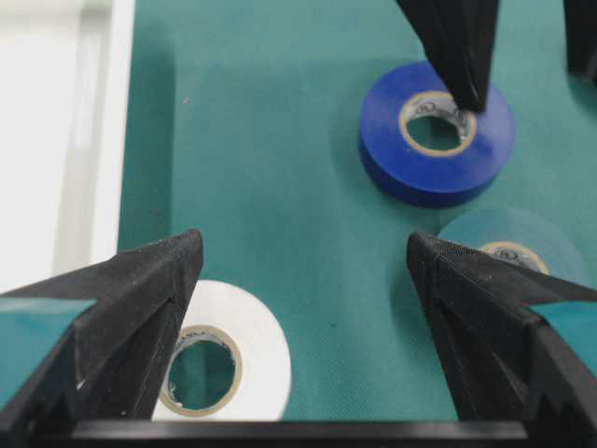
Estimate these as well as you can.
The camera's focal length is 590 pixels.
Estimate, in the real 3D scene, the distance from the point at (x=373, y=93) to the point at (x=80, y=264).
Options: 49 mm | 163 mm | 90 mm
163 mm
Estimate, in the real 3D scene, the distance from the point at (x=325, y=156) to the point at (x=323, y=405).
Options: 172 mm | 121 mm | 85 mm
121 mm
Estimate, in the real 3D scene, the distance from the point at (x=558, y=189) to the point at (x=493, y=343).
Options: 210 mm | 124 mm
210 mm
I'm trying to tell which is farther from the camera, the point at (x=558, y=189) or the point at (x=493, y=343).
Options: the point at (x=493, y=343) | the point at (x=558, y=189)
the point at (x=558, y=189)
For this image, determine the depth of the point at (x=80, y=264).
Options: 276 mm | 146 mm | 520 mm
276 mm
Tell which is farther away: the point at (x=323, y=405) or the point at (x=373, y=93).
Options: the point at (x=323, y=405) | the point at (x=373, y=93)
the point at (x=373, y=93)
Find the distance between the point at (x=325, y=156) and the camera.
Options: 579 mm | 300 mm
300 mm
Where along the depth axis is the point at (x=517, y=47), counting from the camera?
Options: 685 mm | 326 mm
326 mm
